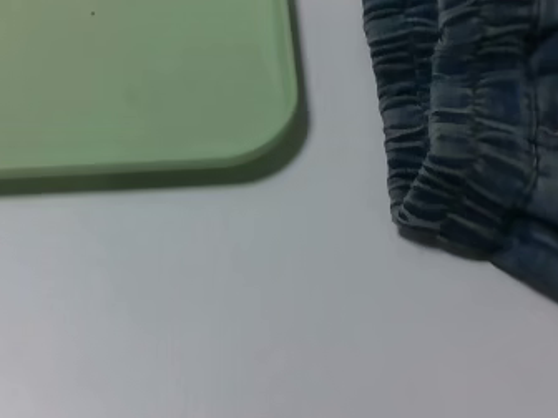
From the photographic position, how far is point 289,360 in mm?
361

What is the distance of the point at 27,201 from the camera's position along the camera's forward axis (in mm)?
388

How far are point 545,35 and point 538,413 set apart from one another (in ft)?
0.534

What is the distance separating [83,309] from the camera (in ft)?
1.204

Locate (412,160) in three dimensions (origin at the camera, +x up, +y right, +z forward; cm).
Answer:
(2.0, 5.3, 40.4)

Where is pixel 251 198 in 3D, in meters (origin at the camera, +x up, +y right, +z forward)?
(0.004, -0.011, 0.394)

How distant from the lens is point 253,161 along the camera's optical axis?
40.2 cm

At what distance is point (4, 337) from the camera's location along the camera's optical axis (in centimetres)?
36.0

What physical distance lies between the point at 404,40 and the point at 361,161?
0.206 feet

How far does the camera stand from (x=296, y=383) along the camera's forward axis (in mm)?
357

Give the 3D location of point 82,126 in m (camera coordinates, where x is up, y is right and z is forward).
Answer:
(0.033, -0.079, 0.403)

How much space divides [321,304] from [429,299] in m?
0.040

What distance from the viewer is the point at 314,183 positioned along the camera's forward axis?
39.9 centimetres

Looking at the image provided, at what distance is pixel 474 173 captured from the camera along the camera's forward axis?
38.5 cm

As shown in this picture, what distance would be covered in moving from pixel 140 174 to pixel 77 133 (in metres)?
0.031

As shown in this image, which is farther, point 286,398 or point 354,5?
point 354,5

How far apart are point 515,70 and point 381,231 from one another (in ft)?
0.308

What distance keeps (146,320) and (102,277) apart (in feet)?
0.080

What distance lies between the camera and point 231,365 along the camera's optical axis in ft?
1.178
